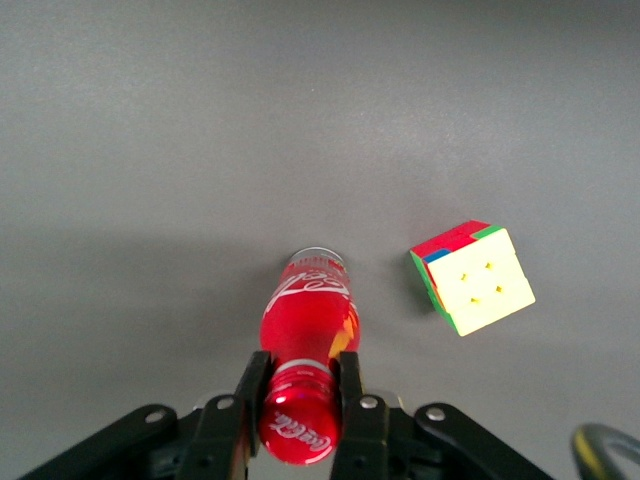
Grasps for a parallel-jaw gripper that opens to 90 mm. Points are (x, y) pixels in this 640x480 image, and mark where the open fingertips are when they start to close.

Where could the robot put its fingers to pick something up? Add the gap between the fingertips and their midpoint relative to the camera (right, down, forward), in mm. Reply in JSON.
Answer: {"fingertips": [[446, 327], [477, 213]], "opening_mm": 87, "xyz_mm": [100, 23, 281]}

